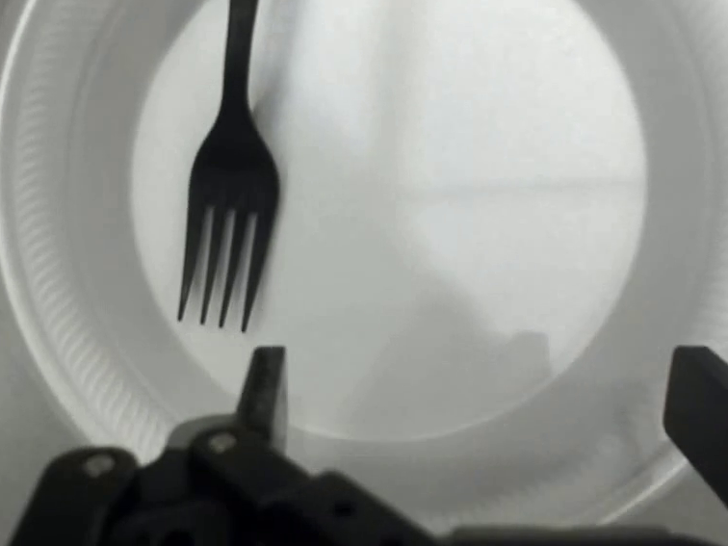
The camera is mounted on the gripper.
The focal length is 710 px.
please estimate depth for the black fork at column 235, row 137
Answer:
8.1 inches
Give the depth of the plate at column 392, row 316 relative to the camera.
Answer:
8.5 inches
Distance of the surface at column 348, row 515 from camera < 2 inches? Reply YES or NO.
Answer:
NO
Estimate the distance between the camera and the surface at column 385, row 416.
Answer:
8.6 inches
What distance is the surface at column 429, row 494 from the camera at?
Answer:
8.3 inches
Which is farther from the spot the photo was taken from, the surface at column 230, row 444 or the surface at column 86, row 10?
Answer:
the surface at column 86, row 10
